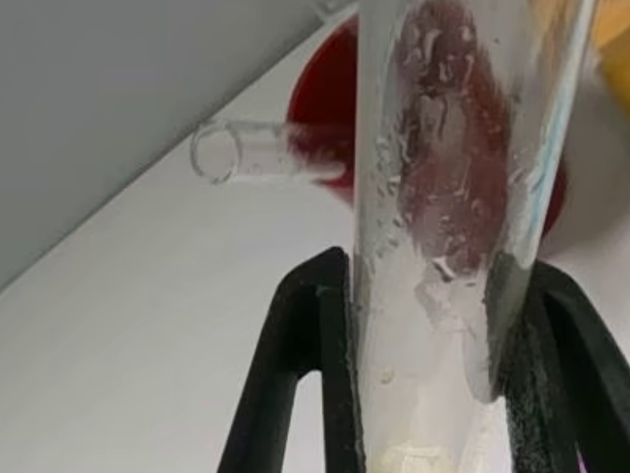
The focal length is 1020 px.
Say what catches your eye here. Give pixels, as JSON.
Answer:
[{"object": "slim glass tube", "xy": [445, 231]}]

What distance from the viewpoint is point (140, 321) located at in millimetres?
551

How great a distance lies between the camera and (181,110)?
1.939 ft

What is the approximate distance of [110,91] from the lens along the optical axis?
0.569 m

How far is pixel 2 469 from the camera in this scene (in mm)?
568

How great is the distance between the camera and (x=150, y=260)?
571 mm

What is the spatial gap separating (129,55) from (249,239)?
4.80 inches

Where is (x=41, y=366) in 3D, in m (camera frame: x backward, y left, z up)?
(-0.589, 0.158, -0.076)

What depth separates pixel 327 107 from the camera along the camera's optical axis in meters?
0.403

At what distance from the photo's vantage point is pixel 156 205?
0.593 m

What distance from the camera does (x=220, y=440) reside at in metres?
0.471

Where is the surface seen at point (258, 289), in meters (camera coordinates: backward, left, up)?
(-0.503, 0.028, -0.027)
